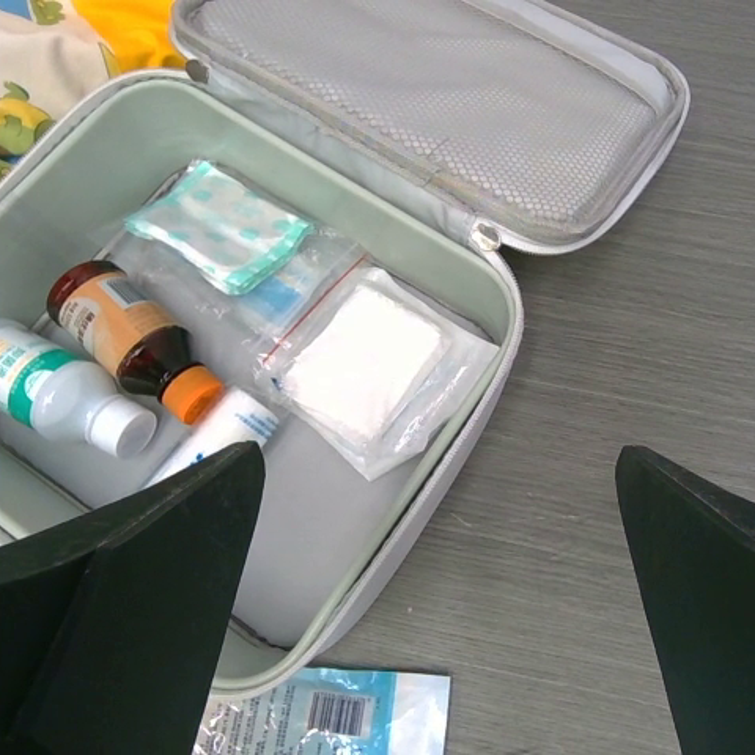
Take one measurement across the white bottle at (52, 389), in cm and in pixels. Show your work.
Real size ≈ 4.4 cm
Endpoints: (32, 430), (72, 352)
Apparent size = sqrt((72 - 32)^2 + (430 - 352)^2) = 88 px
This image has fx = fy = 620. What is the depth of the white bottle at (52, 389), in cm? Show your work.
Distance from the camera = focal length * real size / apparent size = 620 * 4.4 / 88 = 31.0 cm
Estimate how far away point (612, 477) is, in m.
0.339
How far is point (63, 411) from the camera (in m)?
0.306
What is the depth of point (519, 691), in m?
0.311
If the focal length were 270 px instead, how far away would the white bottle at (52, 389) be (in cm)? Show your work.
Distance from the camera = focal length * real size / apparent size = 270 * 4.4 / 88 = 13.5 cm
